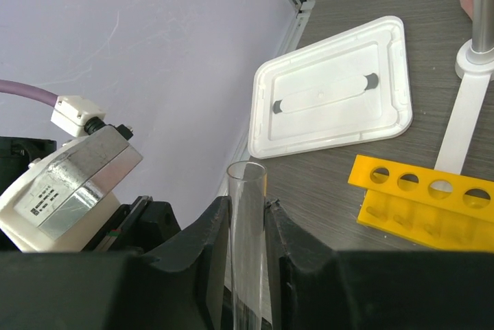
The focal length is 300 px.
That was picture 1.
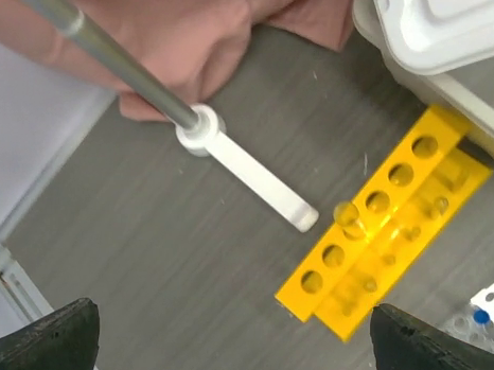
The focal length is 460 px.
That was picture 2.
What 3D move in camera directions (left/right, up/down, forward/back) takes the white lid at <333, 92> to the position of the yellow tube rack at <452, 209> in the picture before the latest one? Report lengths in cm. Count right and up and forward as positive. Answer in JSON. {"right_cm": 6, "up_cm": -17, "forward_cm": -23}
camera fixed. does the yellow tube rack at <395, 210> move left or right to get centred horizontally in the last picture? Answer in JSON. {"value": "left"}
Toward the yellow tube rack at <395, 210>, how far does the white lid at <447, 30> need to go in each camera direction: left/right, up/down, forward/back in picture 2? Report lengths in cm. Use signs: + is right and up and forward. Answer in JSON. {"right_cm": -1, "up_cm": -12, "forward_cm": 9}
